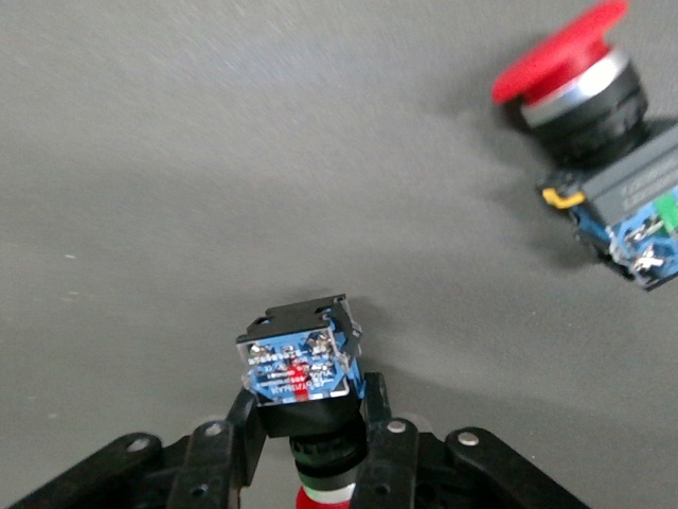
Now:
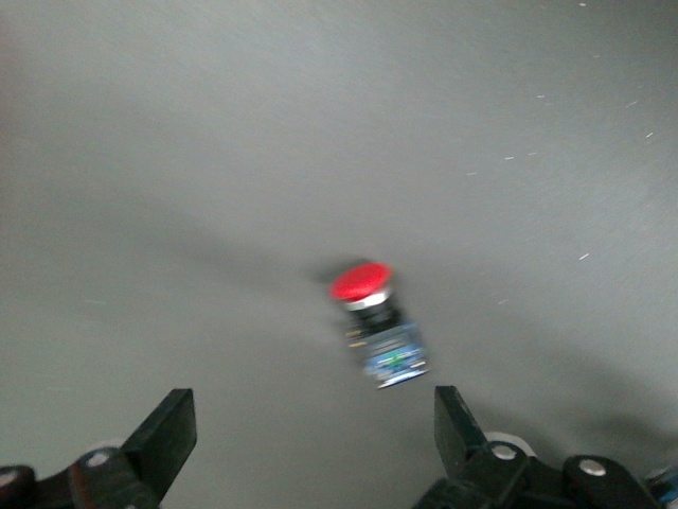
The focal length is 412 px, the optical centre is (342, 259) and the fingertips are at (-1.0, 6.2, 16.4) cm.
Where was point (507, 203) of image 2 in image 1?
out of view
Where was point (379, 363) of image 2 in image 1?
[637, 228]
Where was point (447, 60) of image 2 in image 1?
out of view
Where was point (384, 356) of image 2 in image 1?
[646, 212]
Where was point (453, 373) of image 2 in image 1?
out of view
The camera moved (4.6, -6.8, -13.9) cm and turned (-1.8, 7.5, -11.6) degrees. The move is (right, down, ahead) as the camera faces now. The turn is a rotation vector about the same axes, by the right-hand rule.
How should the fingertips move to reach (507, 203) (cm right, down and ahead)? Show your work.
In image 1: out of view, so can't triangulate
Estimated depth ≈ 26.7 cm
Right of the camera = (x − centre x) × depth / focal length = (507 − 342) × 26.7 / 412 = 10.7 cm
Down from the camera = (y − centre y) × depth / focal length = (203 − 259) × 26.7 / 412 = -3.6 cm
From the fingertips = (right, down, depth) − fingertips = (10.7, -3.6, 26.7) − (-1.0, 6.2, 16.4) = (11.7, -9.8, 10.3) cm
Between the fingers? no
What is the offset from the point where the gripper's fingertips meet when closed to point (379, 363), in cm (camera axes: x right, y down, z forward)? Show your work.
In image 1: (637, 228)
Lens distortion: small
Without the rotation = (637, 228) rotated by (1.8, -7.5, 11.6) degrees = (564, 268)
Parallax in x = 564 − 379 = 185 px
Pixels from centre = 564 − 342 = 222 px
Depth = (focal length × move right − pixels from centre × move ahead) / parallax = (412 × 4.6 − 222 × (-13.9)) / 185 = (1895.2 − (-3085.8)) / 185 = 4981 / 185 = 26.9 cm
Right of the camera = (x − centre x) × depth / focal length = (379 − 342) × 26.9 / 412 = 2.4 cm
Down from the camera = (y − centre y) × depth / focal length = (363 − 259) × 26.9 / 412 = 6.8 cm
From the fingertips = (right, down, depth) − fingertips = (2.4, 6.8, 26.9) − (-1.0, 6.2, 16.4) = (3.4, 0.6, 10.5) cm
Between the fingers? no
